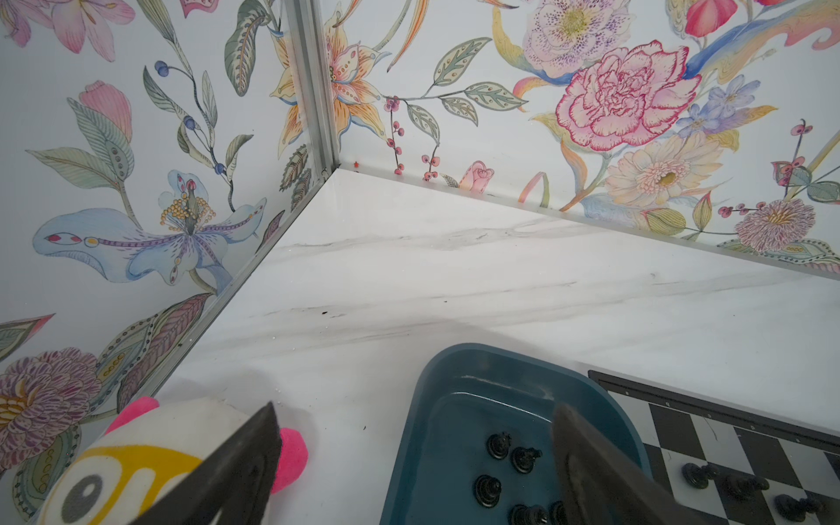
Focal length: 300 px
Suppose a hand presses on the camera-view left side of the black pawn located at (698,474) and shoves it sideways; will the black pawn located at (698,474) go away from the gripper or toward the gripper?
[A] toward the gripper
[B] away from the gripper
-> B
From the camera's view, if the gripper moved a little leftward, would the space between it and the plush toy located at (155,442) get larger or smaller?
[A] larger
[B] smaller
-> B
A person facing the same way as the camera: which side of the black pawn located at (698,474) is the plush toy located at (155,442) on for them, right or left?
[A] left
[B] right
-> A
